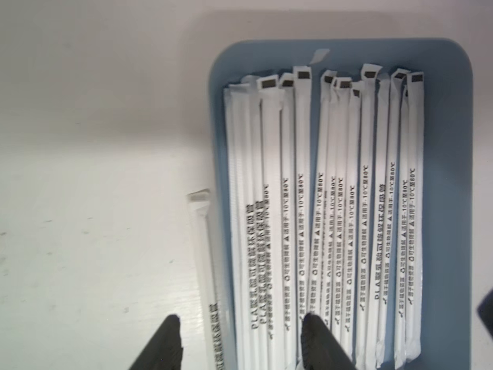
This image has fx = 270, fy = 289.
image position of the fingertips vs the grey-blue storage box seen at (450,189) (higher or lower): Lower.
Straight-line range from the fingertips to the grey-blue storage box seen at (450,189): 21.3 cm.
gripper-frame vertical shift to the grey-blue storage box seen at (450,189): 2.0 cm down.
